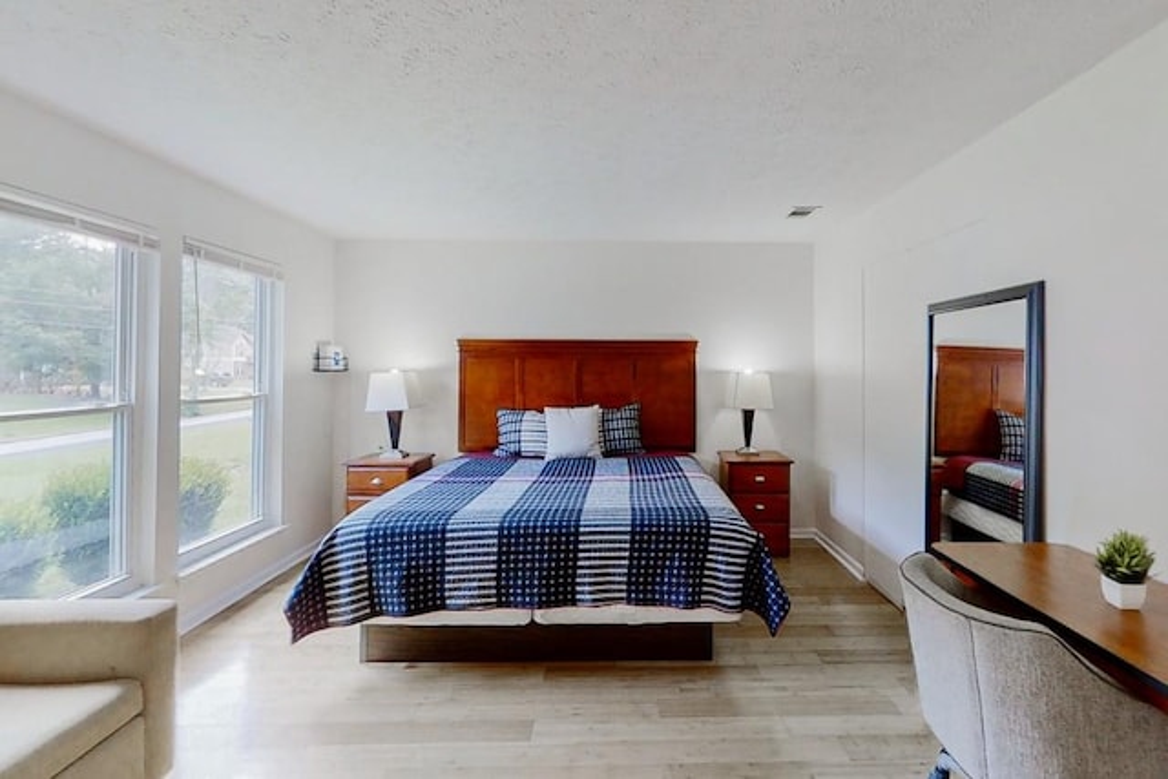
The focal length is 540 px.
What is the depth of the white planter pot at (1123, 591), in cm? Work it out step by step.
Endpoints: (1100, 588), (1146, 599)
Actual size ≈ 11.8 cm
Size in the image = √((1146 − 1100)² + (599 − 588)²) = 47 px
Distance = focal length × actual size ÷ size in the image = 540 × 11.8 ÷ 47 = 135.6 cm
